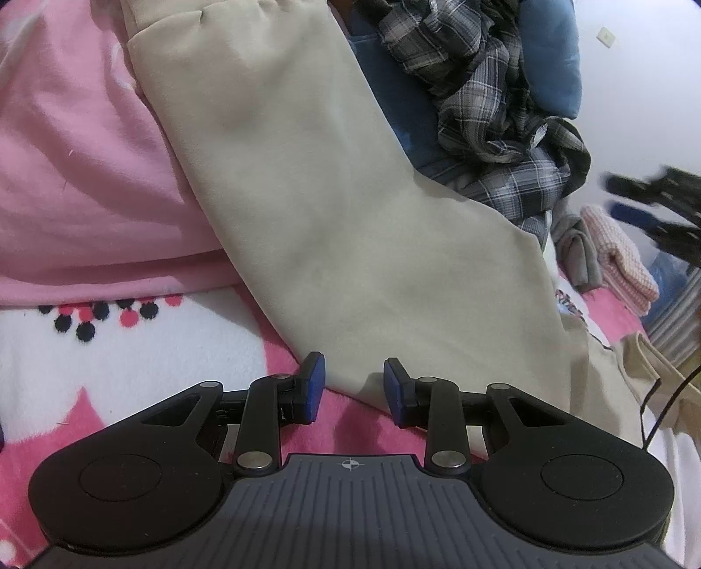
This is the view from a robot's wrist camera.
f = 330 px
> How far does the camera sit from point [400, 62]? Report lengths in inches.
Roughly 8.6 inches.
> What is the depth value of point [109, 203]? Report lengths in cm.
It's about 10.9 centimetres away.
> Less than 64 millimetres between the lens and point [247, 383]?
No.
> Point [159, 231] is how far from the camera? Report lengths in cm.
I'd say 12.9 centimetres.
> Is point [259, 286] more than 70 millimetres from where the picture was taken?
Yes.
